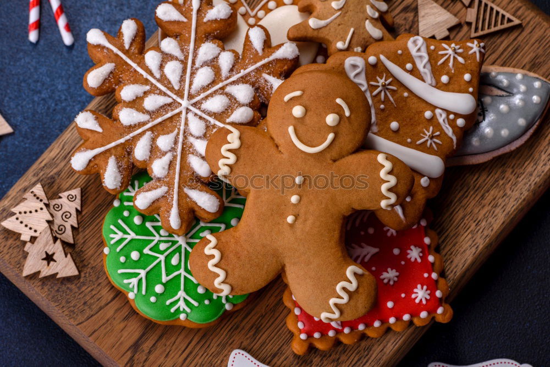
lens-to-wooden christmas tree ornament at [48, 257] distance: 0.336 m
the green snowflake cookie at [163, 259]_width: 0.069 m
